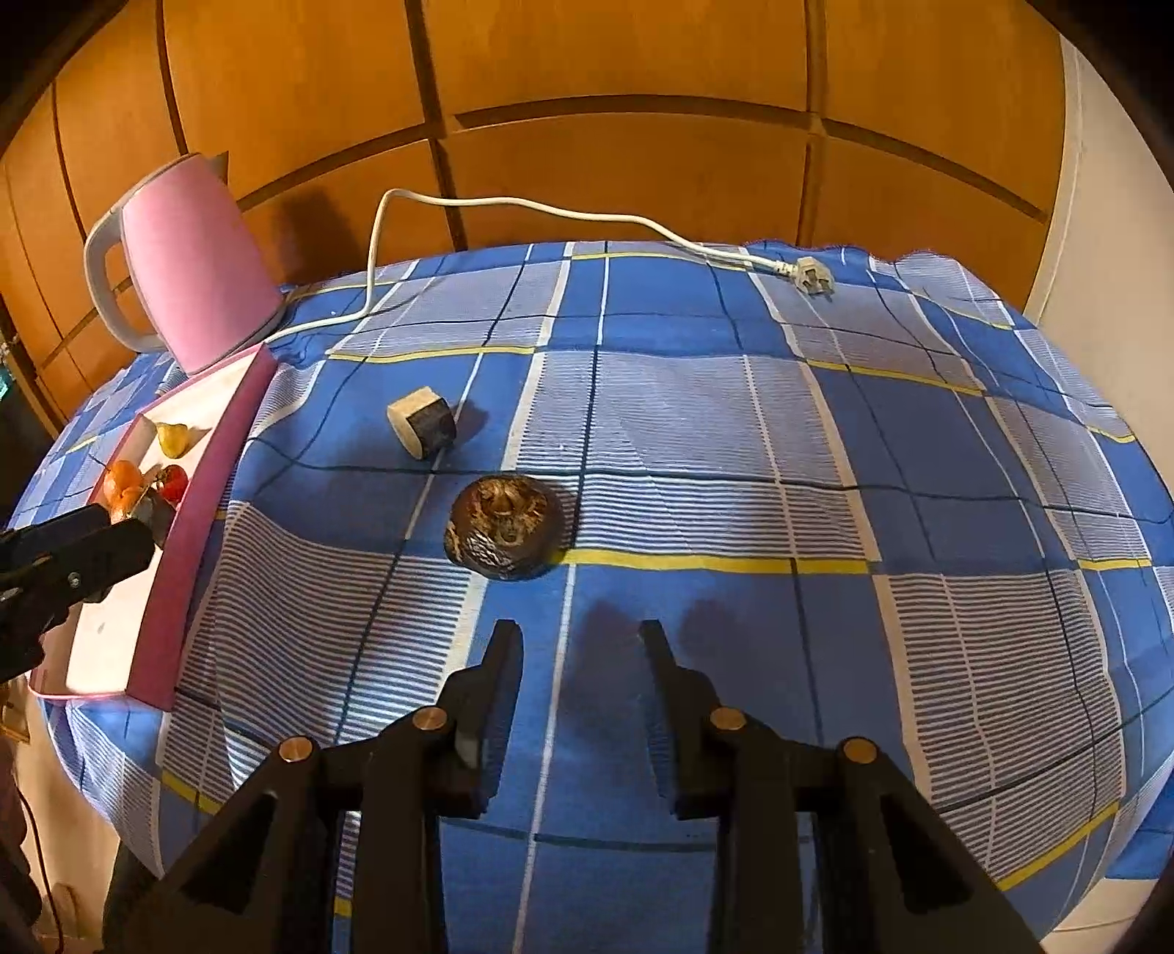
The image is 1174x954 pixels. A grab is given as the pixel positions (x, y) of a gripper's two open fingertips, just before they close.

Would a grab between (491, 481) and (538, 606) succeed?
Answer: Yes

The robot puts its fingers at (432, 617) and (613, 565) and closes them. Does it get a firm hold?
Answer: No

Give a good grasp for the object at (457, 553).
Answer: [[423, 561], [586, 510]]

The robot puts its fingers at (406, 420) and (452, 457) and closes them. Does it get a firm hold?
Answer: Yes

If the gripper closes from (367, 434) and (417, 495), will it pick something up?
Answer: No

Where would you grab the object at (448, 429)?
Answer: [[369, 432], [484, 458]]

